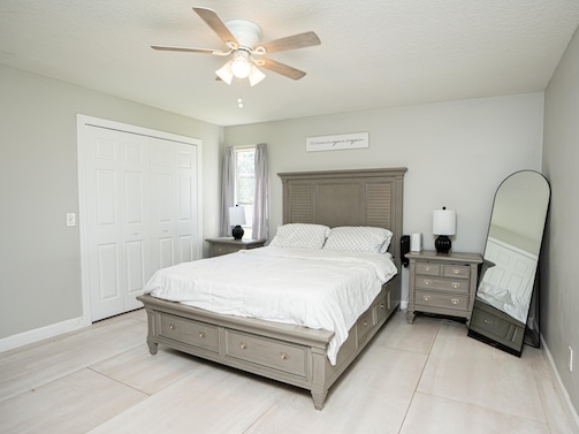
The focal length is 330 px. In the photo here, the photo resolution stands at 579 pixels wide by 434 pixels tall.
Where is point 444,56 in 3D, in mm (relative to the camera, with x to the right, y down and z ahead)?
(1258, -1289, 2646)

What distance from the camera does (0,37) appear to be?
2.58 metres

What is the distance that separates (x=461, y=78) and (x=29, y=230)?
4.32 m

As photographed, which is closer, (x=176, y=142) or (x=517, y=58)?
(x=517, y=58)

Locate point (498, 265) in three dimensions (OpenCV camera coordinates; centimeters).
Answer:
(207, 48, 318)

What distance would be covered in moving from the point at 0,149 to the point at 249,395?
9.83 ft

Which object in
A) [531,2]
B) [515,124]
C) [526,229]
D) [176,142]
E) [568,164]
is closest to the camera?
[531,2]

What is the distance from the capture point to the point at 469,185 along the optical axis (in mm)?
3732

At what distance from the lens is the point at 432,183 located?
12.9 feet

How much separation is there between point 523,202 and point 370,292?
175 cm

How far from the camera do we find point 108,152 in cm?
394

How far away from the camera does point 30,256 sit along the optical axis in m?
3.29

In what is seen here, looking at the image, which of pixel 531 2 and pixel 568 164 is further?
pixel 568 164

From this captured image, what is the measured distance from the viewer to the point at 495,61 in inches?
107

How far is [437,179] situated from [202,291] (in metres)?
2.94

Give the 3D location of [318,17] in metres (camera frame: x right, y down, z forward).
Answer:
(0.19, -1.27, 2.14)

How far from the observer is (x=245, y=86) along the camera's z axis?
3.53 meters

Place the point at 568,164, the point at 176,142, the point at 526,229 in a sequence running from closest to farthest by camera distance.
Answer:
the point at 568,164 → the point at 526,229 → the point at 176,142

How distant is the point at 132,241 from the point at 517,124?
4.63 meters

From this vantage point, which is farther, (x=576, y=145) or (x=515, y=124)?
(x=515, y=124)

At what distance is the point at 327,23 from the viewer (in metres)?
2.20

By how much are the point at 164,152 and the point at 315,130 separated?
6.80ft

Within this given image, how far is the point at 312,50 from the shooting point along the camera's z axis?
2.59 meters
